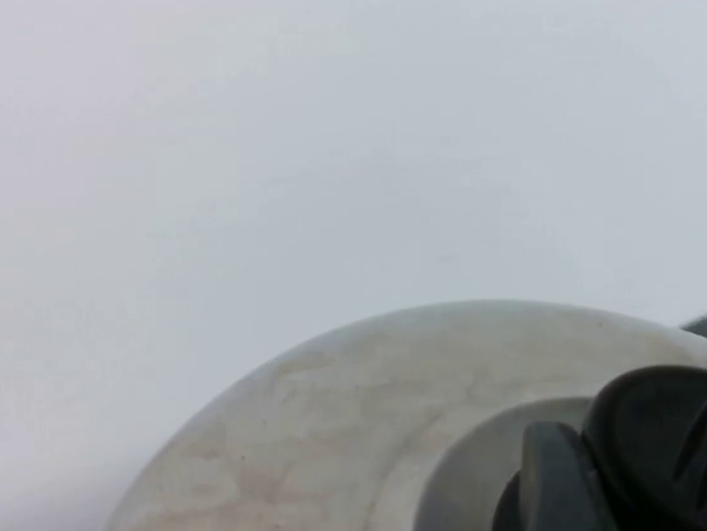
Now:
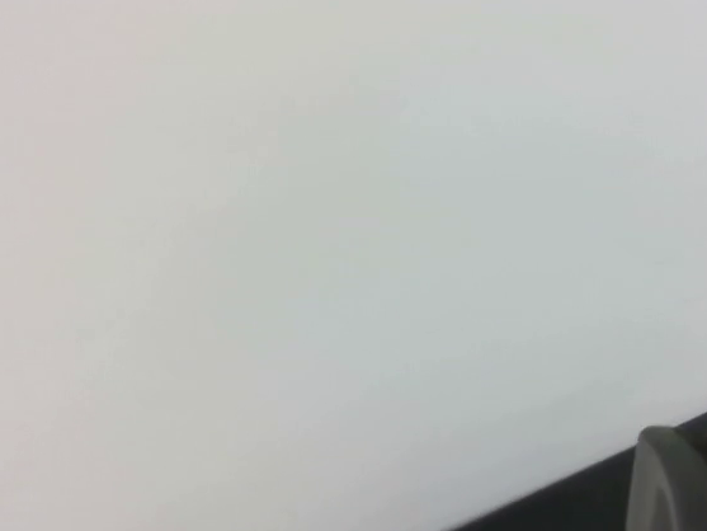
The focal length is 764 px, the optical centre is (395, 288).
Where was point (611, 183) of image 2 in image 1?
[394, 153]
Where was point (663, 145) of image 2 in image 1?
[445, 125]
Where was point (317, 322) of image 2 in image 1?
[22, 252]
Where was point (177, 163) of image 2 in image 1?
out of view
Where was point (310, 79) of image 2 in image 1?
out of view
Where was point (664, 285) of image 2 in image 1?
[427, 282]
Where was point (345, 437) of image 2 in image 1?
[39, 426]
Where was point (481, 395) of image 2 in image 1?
[225, 386]
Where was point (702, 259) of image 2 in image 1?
[463, 261]
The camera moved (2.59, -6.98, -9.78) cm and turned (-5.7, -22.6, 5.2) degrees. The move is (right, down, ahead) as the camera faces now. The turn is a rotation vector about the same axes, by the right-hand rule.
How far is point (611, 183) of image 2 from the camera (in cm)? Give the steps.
In image 1: (394, 153)
Lens distortion: small
Without the rotation = (394, 153) rotated by (5.7, 22.6, -5.2) degrees = (698, 44)
Shift in y = 44 - 183 = -139 px
Pixels from centre = 44 - 288 = -244 px
Depth = (focal length * move down - pixels from centre * move ahead) / shift = (764 * (-6.98) - (-244) * (-9.78)) / (-139) = (-5332.72 - 2386.32) / (-139) = -7719.04 / (-139) = 55.5 cm
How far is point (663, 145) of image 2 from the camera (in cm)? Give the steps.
In image 1: (445, 125)
Lens distortion: small
Without the rotation = (445, 125) rotated by (5.7, 22.6, -5.2) degrees = (758, 0)
Shift in y = 0 - 145 = -145 px
Pixels from centre = 0 - 288 = -288 px
Depth = (focal length * move down - pixels from centre * move ahead) / shift = (764 * (-6.98) - (-288) * (-9.78)) / (-145) = (-5332.72 - 2816.64) / (-145) = -8149.36 / (-145) = 56.2 cm
